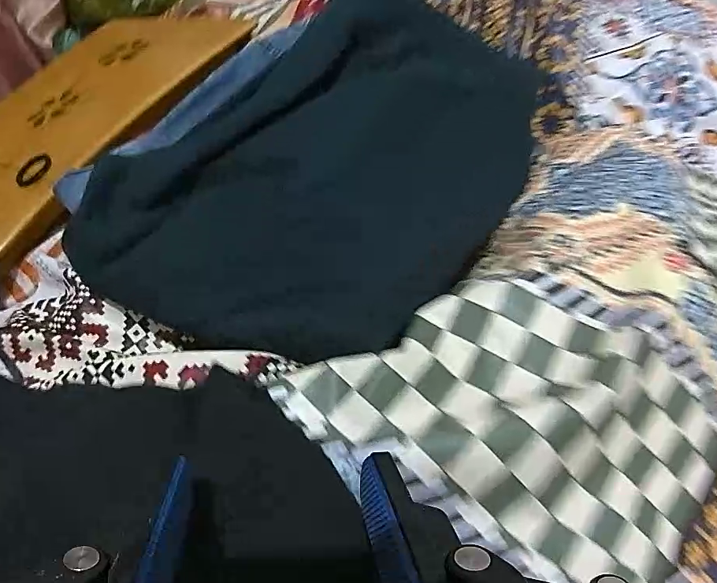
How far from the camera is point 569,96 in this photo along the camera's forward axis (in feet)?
1.262

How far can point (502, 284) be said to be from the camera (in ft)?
0.631

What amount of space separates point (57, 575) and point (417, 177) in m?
0.280

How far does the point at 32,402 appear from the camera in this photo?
0.599 ft

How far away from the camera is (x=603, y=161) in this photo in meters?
0.279

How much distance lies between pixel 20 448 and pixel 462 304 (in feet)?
0.640

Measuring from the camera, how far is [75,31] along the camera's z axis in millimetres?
1298

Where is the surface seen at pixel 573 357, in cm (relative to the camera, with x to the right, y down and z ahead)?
(8.1, 2.2, 16.9)

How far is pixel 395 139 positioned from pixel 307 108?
6.2 cm

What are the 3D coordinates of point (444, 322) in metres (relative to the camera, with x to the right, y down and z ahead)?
(0.034, 0.012, 0.189)

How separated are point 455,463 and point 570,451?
42mm

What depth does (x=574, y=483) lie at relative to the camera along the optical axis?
0.149 meters

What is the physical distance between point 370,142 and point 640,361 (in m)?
0.213

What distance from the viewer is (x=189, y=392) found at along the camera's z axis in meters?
0.167

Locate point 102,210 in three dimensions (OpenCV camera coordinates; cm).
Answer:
(-16.5, -5.7, 28.6)

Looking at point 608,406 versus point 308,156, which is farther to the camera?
point 308,156

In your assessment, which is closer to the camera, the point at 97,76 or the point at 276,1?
the point at 97,76

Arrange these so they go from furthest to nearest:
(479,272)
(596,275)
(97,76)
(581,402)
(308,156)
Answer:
(97,76)
(308,156)
(479,272)
(596,275)
(581,402)

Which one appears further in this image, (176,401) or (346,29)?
(346,29)

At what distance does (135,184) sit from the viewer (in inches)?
11.40

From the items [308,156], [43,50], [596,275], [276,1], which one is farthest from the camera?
[43,50]

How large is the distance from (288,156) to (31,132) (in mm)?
408

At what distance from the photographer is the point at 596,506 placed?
0.146 meters
